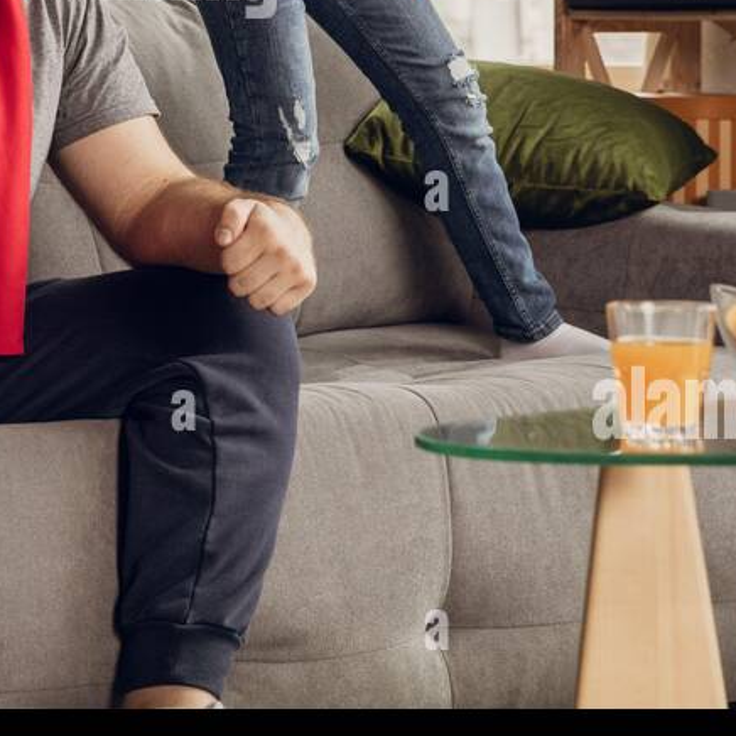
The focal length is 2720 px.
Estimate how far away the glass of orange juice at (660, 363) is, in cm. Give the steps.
Edges: (659, 300), (659, 444)
Physical span ≈ 10.1 cm
Span in pixels = 444 - 300 = 144 px
Depth = focal length × physical span / span in pixels = 2720 × 10.1 / 144 = 190.8 cm
